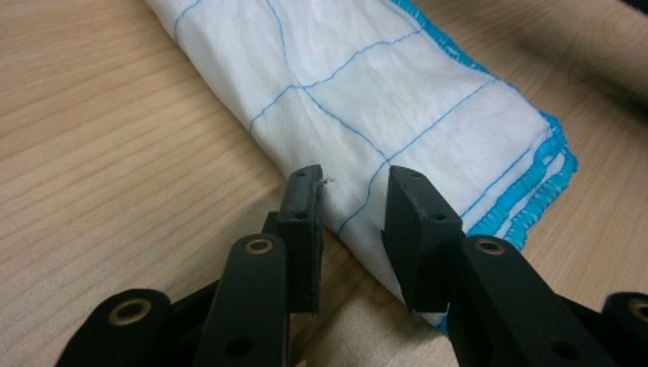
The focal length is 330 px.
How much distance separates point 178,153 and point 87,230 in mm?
37

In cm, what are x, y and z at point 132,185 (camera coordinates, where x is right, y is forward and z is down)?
(-6.3, 10.9, 0.1)

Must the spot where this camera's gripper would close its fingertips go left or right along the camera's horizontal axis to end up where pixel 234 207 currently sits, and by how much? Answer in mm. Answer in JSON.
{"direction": "left", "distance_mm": 41}

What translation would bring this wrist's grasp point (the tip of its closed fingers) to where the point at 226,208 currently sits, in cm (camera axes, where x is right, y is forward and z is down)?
(-4.3, 0.2, 0.1)

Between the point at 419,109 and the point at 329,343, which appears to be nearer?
the point at 329,343

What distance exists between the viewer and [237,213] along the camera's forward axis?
0.12 m

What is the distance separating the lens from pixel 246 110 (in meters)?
0.12

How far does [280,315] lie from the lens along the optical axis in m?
0.05

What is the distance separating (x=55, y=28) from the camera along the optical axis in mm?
129

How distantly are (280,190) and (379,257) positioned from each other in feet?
0.13

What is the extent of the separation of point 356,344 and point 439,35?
0.15m

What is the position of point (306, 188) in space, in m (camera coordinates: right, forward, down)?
(-0.005, 0.085, 0.001)

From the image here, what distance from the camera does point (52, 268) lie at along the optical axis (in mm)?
93

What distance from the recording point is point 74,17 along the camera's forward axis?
133 millimetres

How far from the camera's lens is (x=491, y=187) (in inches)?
5.02

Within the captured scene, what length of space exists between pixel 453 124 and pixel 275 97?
0.239 ft

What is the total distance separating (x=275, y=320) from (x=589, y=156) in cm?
18.8

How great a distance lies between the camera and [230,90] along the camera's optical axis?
0.404 feet

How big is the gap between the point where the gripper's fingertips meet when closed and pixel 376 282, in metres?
0.03

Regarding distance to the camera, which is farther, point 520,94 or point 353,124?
point 520,94

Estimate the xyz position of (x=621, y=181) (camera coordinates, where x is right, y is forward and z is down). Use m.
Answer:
(0.150, 0.166, -0.001)

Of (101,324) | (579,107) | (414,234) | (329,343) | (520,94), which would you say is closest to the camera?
(101,324)

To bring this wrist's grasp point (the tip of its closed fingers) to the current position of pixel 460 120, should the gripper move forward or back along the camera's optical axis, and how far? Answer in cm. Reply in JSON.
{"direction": "forward", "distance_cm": 2.6}

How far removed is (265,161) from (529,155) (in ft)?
0.39

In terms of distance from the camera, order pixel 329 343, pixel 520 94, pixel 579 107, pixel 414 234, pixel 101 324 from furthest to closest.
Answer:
pixel 579 107
pixel 520 94
pixel 329 343
pixel 414 234
pixel 101 324

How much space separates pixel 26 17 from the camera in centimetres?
12.8

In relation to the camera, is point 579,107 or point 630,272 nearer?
point 630,272
